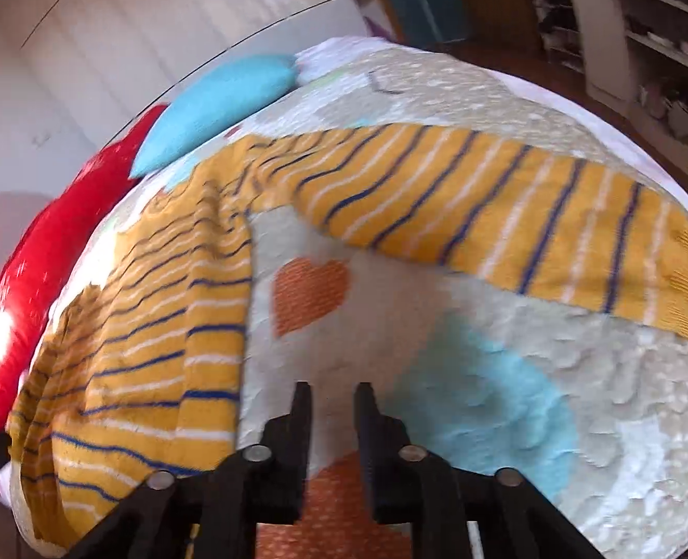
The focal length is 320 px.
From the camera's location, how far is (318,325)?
0.162m

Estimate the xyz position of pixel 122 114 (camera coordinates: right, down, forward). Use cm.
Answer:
(-153.3, -122.5, 164.4)

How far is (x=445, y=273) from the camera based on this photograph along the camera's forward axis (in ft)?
0.494

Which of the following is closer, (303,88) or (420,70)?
(420,70)

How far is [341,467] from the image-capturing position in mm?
112

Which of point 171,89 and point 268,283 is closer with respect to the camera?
point 268,283

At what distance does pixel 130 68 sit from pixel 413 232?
241.0 cm

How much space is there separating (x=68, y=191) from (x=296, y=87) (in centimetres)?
74.5

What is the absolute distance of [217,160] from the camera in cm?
36.5

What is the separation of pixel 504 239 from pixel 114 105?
8.303 feet

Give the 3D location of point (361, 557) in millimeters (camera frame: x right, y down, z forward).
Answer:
(8, 102, 85)

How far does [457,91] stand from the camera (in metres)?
0.268

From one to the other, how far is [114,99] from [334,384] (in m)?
2.514

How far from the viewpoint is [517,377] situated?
0.107 meters

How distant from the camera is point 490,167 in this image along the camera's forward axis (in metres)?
0.184

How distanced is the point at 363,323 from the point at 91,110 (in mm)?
2605

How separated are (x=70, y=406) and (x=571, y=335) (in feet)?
1.348

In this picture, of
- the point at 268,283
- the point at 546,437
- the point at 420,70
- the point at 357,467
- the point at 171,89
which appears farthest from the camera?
the point at 171,89

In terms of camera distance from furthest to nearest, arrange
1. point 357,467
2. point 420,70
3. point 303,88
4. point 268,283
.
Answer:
1. point 303,88
2. point 420,70
3. point 268,283
4. point 357,467

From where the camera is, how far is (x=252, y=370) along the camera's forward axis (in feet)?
0.529

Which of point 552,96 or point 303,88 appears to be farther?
point 303,88

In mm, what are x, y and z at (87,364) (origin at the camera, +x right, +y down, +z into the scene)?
(-276, 85, 253)

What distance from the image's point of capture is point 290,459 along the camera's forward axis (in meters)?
0.072
